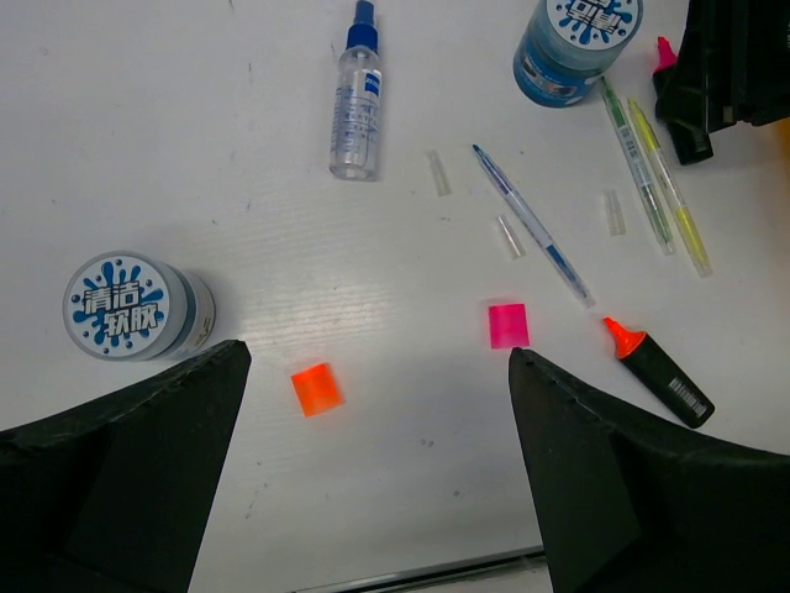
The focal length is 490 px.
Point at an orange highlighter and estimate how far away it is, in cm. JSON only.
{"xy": [643, 357], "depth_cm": 33.5}
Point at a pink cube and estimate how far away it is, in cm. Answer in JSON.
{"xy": [509, 330], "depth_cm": 34.4}
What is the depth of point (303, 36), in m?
0.365
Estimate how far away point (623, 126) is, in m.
0.364
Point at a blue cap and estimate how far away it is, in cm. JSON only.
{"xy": [363, 33], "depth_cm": 34.3}
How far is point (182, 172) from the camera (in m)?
0.353
